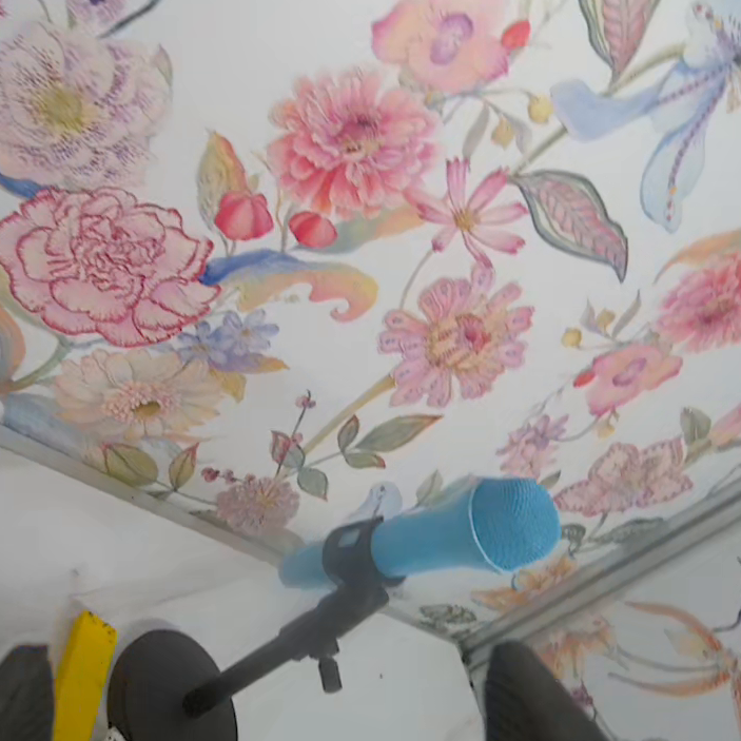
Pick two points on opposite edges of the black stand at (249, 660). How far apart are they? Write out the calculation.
Physical size ≈ 20.1 cm
Edge pixels: (121, 731), (400, 578)
Size in pixels = sqrt((400 - 121)^2 + (731 - 578)^2) = 318 px
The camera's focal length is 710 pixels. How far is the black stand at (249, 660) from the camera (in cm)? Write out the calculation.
Depth = focal length * physical size / size in pixels = 710 * 20.1 / 318 = 44.9 cm
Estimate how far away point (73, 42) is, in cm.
40.5
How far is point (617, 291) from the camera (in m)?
0.611
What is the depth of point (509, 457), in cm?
72.6
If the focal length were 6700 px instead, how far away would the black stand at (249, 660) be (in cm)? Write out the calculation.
Depth = focal length * physical size / size in pixels = 6700 * 20.1 / 318 = 423.5 cm
